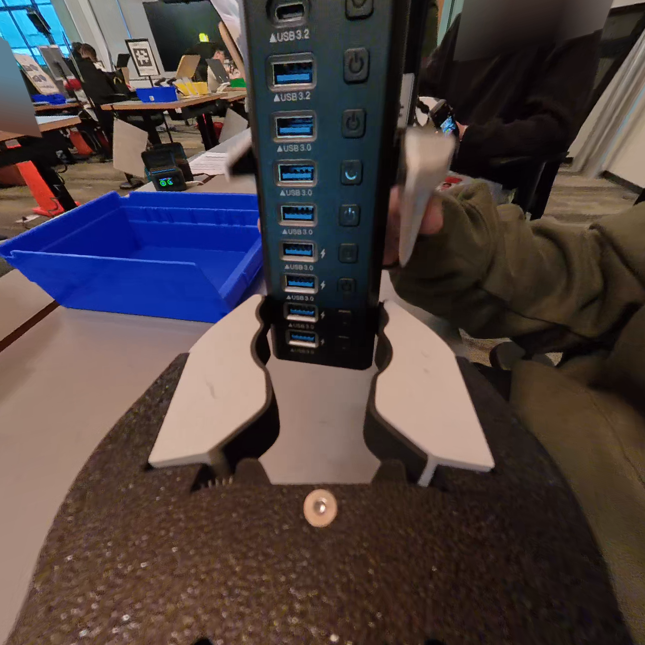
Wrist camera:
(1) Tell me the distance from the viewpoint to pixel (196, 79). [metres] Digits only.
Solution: 3.466
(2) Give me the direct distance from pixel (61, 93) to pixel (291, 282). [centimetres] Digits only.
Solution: 603.3
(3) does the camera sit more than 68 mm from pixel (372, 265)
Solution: yes
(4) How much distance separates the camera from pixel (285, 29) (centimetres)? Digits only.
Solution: 8.2
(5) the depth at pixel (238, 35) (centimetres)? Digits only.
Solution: 83.6
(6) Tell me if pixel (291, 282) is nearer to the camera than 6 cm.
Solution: no
